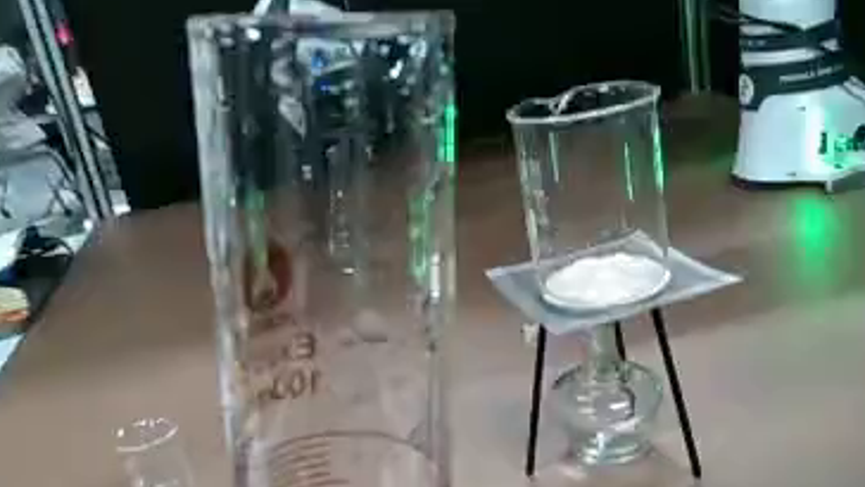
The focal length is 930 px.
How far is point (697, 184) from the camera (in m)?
1.21
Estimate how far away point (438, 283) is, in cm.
12.0
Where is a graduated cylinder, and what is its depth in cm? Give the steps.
Position in the image: (324, 386)
Edge pixels: (233, 470), (449, 462)
Apparent size = √((449 - 233)² + (470 - 462)²) = 216 px
True size ≈ 3.0 cm
Distance from the camera = focal length · true size / apparent size = 930 · 3.0 / 216 = 12.9 cm
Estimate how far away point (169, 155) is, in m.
1.65
